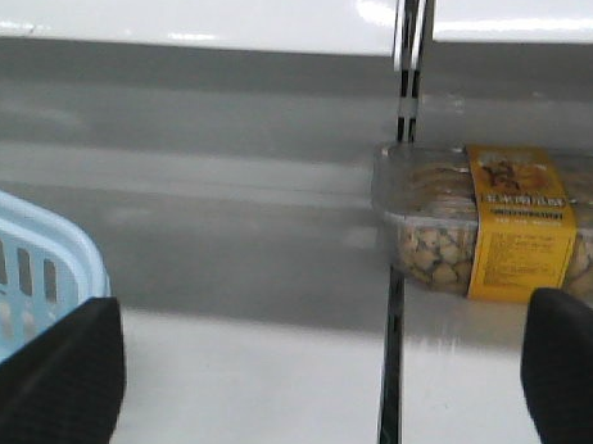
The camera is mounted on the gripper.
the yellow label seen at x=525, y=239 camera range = 49.7 centimetres.
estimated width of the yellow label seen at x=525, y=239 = 7.3 centimetres.
